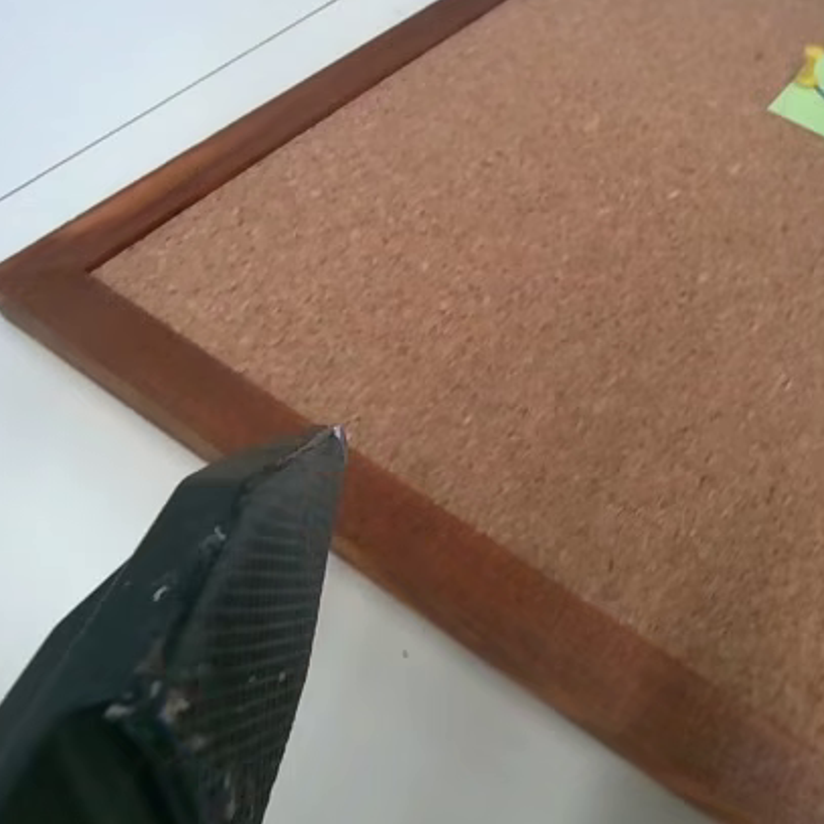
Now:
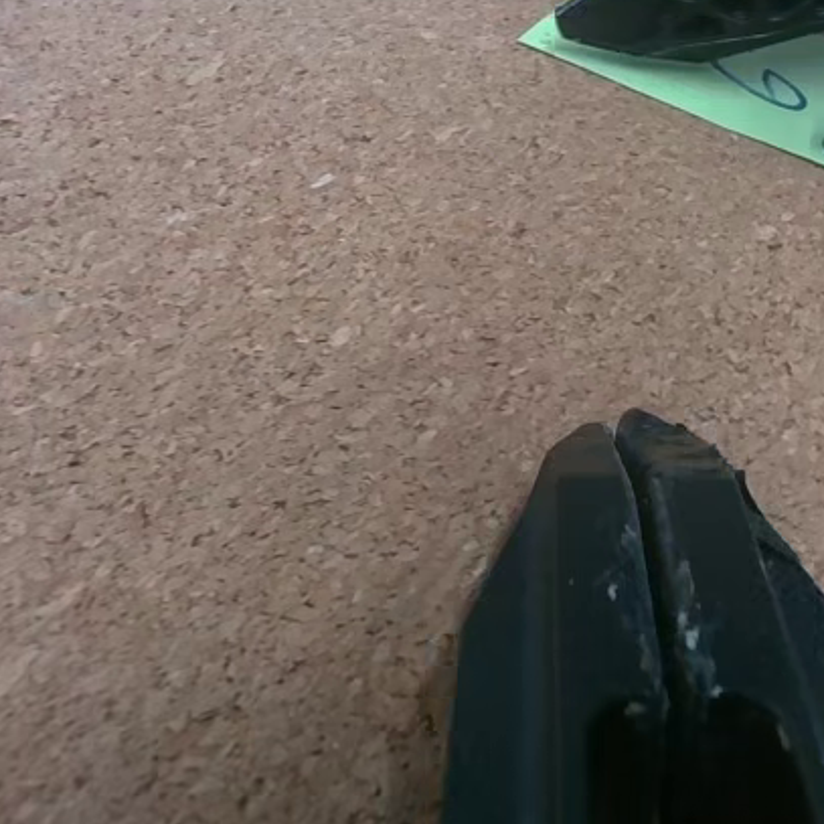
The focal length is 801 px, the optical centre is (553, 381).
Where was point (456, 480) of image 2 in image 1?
[772, 348]
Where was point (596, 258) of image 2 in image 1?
out of view
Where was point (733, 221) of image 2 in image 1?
out of view
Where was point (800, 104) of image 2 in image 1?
out of view
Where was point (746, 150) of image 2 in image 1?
out of view
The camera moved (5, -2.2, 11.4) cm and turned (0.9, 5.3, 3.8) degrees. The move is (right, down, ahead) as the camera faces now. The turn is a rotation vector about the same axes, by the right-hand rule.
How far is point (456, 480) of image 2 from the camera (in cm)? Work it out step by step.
Same point in image 1: (772, 348)
Lens distortion: small
Without the rotation = (772, 348) rotated by (-0.9, -5.3, -3.8) degrees = (692, 349)
Parallax in x = 692 - 456 = 236 px
Pixels from centre = 692 - 553 = 139 px
Depth = (focal length × move right - pixels from centre × move ahead) / parallax = (801 × 5 - 139 × 11.4) / 236 = (4005 - 1584.6) / 236 = 2420.4 / 236 = 10.3 cm
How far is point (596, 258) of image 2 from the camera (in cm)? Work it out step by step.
Same point in image 1: out of view, so can't triangulate
Depth by eye ≈ 13.2 cm
